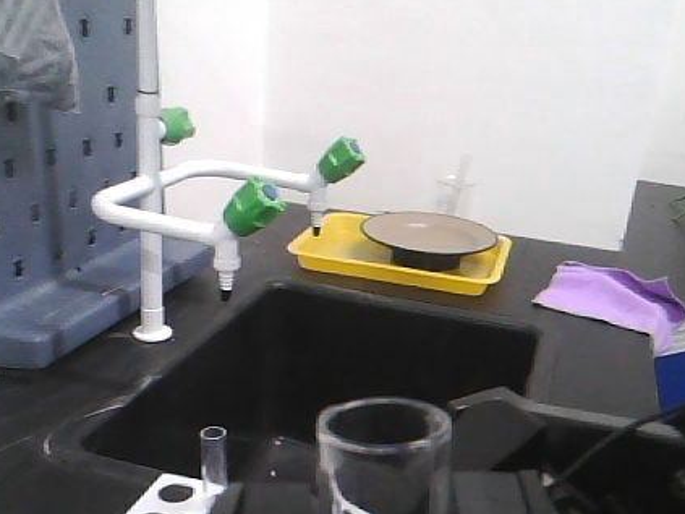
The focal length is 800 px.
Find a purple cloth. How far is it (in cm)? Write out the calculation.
Position in the image: (609, 295)
Opposite edges: (555, 273), (681, 325)
Size in the image = √((681 − 555)² + (325 − 273)²) = 136 px
Real size ≈ 21.1 cm
Depth = focal length × real size ÷ size in the image = 800 × 21.1 ÷ 136 = 124.1 cm
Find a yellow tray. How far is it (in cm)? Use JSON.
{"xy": [395, 273], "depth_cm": 119.6}
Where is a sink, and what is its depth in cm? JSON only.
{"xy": [365, 355], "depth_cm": 115.5}
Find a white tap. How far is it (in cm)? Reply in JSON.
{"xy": [183, 224], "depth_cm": 75.3}
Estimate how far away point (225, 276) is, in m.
0.77
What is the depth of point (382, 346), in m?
1.14
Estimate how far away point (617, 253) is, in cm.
143.0
